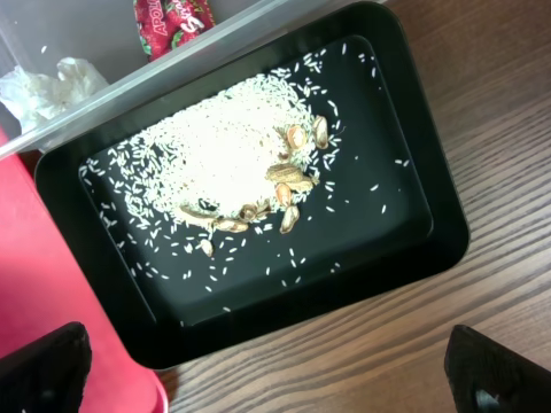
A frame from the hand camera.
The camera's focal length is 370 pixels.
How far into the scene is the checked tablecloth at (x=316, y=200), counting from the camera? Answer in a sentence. I don't see a checked tablecloth.
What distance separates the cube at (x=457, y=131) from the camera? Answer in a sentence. I can't tell, because I don't see any cube.
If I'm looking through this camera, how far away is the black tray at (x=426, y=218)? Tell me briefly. Close to 0.292m.
